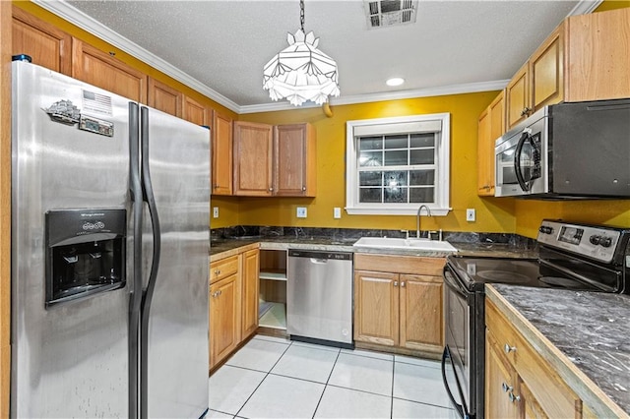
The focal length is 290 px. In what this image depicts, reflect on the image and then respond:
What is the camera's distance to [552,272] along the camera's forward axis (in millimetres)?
1565

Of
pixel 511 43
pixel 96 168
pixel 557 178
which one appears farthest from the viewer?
pixel 511 43

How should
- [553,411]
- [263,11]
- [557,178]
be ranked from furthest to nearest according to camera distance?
[263,11] → [557,178] → [553,411]

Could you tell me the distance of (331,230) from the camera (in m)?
3.25

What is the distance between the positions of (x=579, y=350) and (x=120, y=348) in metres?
1.56

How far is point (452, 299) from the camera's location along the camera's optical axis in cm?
179

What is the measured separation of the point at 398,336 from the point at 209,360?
1480 mm

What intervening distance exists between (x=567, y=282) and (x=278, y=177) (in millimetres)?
2456

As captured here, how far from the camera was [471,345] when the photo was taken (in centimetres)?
144

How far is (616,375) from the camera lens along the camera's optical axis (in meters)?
0.63

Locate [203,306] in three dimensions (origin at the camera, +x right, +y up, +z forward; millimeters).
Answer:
(-648, -562, 1675)

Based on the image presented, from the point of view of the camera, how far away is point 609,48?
1282 mm

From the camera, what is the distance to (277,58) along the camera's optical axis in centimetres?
138

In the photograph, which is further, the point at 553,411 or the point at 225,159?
the point at 225,159

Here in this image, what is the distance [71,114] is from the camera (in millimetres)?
989

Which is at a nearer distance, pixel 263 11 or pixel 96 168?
pixel 96 168

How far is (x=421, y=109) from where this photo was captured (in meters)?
2.95

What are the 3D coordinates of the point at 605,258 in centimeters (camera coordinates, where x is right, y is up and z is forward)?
(125, -21, 124)

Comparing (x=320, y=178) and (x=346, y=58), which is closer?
(x=346, y=58)

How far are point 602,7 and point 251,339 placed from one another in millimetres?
3366

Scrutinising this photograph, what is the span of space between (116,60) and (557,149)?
240cm

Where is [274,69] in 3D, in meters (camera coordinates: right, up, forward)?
(-0.20, 0.68, 1.40)

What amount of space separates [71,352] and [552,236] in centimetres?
237
